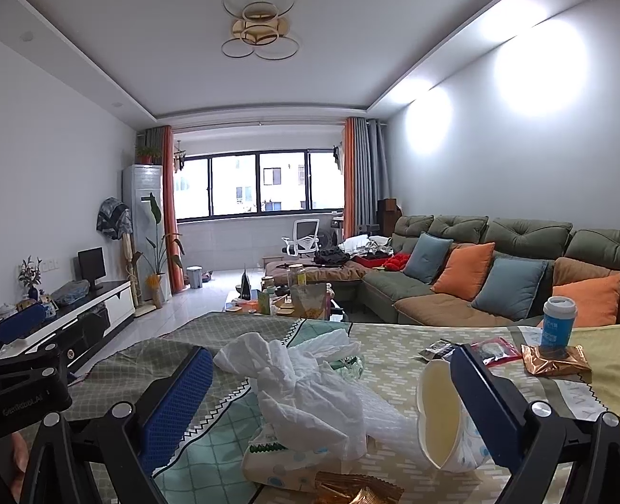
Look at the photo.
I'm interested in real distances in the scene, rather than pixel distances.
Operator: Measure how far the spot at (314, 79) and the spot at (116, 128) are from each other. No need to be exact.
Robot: Looks like 2.4m.
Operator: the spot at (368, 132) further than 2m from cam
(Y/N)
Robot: Y
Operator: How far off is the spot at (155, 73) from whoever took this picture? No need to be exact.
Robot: Looks like 2.2m.
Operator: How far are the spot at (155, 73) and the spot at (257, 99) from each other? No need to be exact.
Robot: I get 1.4m.
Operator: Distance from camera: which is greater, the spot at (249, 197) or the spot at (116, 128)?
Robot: The more distant is the spot at (249, 197).
